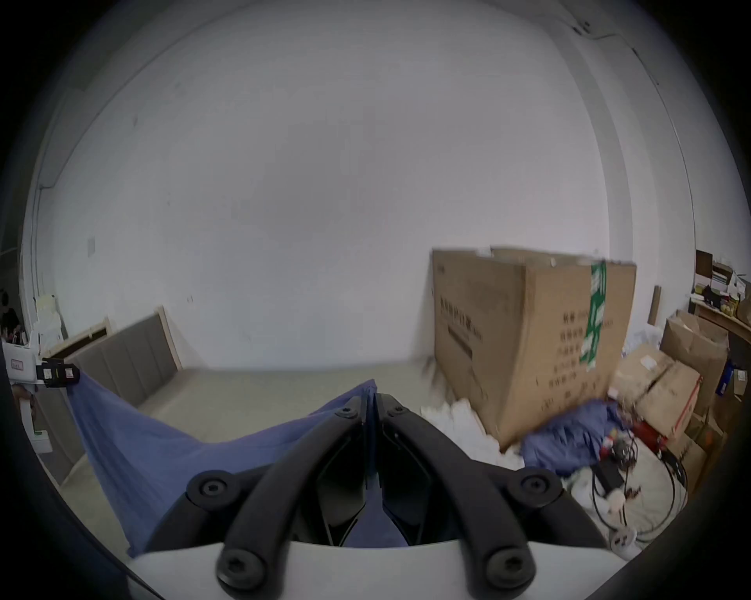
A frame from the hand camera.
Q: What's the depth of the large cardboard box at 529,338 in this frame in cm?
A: About 36.9 centimetres.
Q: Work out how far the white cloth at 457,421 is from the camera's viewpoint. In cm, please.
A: Roughly 53.3 centimetres from the viewpoint.
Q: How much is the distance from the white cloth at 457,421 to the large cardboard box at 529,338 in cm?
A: My estimate is 31.8 centimetres.
